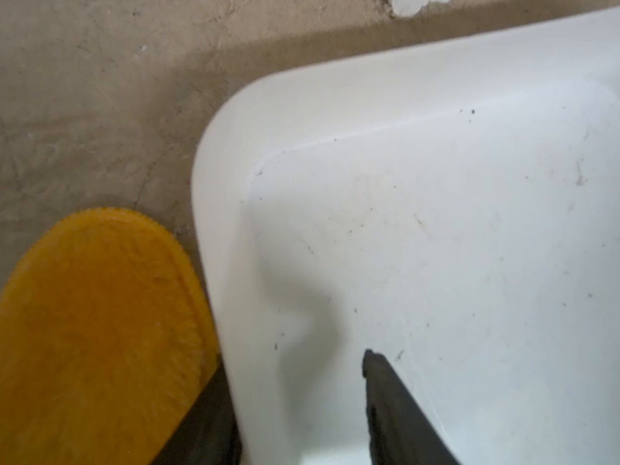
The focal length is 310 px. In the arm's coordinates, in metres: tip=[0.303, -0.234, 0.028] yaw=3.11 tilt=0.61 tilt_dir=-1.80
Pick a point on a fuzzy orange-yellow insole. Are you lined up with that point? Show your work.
Fuzzy orange-yellow insole: pixel (89, 366)
Where the gripper would land, going straight down: (304, 360)
Error right in the image ≈ -0.065 m
Error up in the image ≈ 0.003 m
Image right, in the arm's axes = (cos(yaw), sin(yaw)) = (cos(3.11), sin(3.11)) = (-1.000, 0.032)
Image up, in the arm's axes = (-sin(yaw), cos(yaw)) = (-0.032, -1.000)
Move = error right × image right + error up × image up = -0.065 × (-1.000, 0.032) + 0.003 × (-0.032, -1.000) = (0.065, -0.005) m
Target = tip + move = (0.303, -0.234) + (0.065, -0.005) = (0.368, -0.239) m
Length of the move = √(0.065² + (-0.005)²) = 0.065 m
Lined up (within 0.02 m)? 0.065 ≥ 0.02, so no
